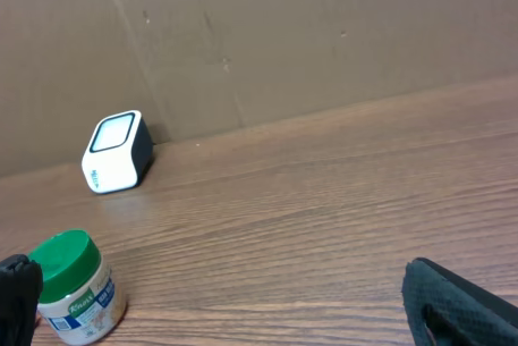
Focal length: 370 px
(1) what sideways move puts the gripper in line with the jar in cm? Reply in plain English.
Solution: The sideways correction needed to align the end effector with the jar is 12.4 centimetres to the left.
(2) What's the z-distance of the jar from the camera in cm? Reply in plain English.
Solution: Along the camera's viewing axis, the jar is 30.7 centimetres out.
(3) To aim at the jar, must I shift up or down in what my camera sees? Reply in plain English.
Solution: In the gripper's camera frame, the direction toward the jar is down.
